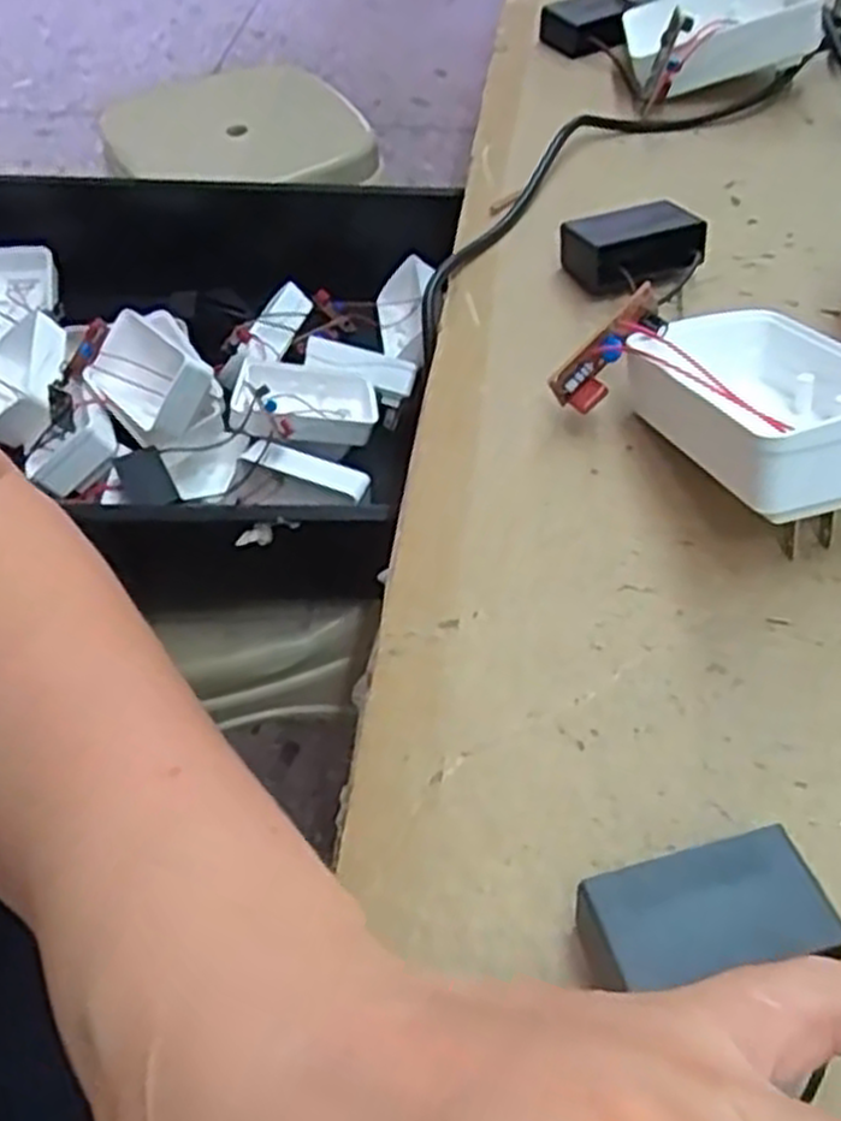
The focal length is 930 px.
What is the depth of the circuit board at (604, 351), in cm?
29.8
